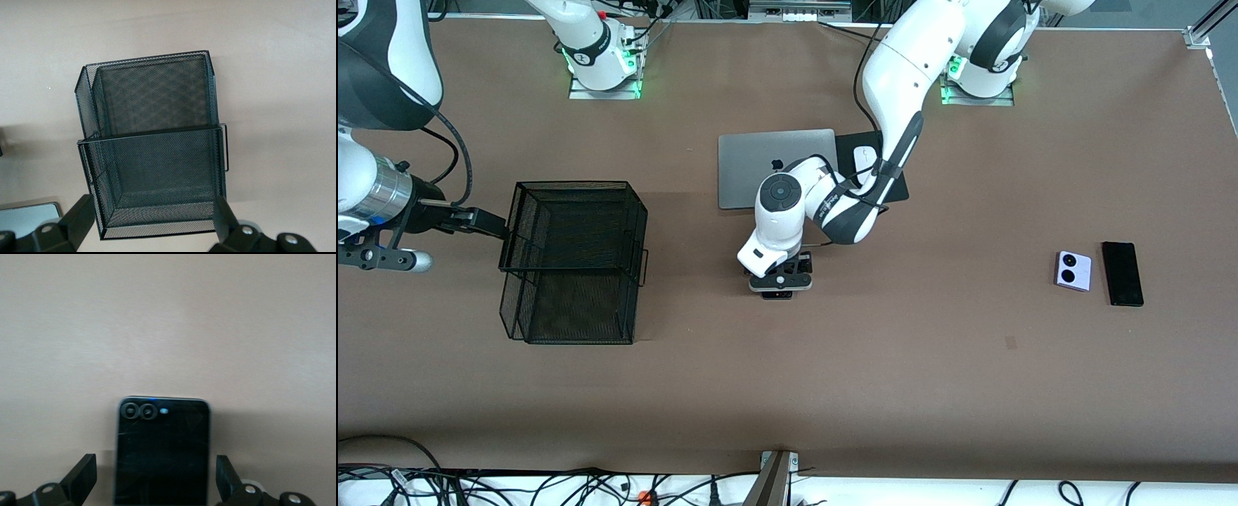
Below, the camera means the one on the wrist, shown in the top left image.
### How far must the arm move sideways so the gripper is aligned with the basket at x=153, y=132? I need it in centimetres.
1.7cm left, more or less.

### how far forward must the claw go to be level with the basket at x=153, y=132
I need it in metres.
Roughly 0.208m ahead of the tips.

